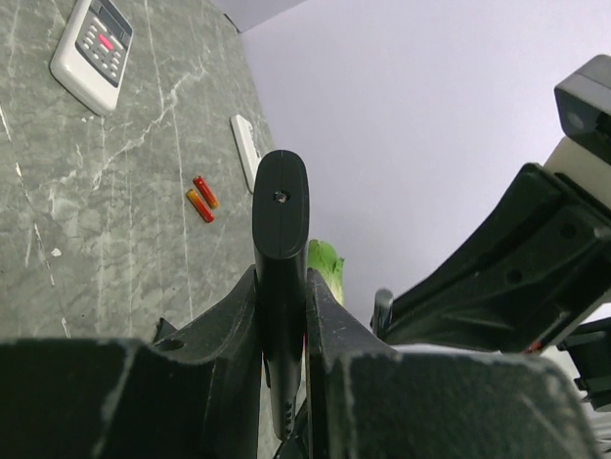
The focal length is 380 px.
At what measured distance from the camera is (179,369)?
43 millimetres

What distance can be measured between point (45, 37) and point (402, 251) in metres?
0.68

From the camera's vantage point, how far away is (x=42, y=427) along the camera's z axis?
0.03 metres

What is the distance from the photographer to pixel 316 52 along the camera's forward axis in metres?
0.83

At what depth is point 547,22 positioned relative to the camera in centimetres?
72.0

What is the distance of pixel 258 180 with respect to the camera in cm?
10.0

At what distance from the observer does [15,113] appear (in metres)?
0.25

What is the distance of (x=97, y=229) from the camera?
28.3cm

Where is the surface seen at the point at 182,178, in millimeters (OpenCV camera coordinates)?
(-136, -56, 420)

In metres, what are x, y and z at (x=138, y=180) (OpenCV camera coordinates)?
(-0.153, -0.045, 0.348)

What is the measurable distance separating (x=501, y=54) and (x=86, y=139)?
0.76 metres

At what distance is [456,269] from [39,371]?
20.9cm

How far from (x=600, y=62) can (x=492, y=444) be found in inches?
8.16

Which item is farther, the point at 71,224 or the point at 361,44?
the point at 361,44

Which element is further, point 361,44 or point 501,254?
point 361,44

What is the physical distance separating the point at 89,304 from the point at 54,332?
0.03m

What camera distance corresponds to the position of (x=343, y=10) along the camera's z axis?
32.02 inches

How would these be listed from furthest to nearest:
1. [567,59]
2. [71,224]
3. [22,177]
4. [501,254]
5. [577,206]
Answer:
[567,59] > [71,224] > [22,177] > [501,254] > [577,206]

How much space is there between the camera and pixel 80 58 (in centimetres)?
30.2

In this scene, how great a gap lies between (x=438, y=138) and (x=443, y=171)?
0.224 ft

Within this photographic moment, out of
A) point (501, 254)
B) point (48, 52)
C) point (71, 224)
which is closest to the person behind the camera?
point (501, 254)

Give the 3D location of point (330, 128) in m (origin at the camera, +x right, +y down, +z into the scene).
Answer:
(0.055, -0.218, 0.830)

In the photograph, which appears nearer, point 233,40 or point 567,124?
point 567,124
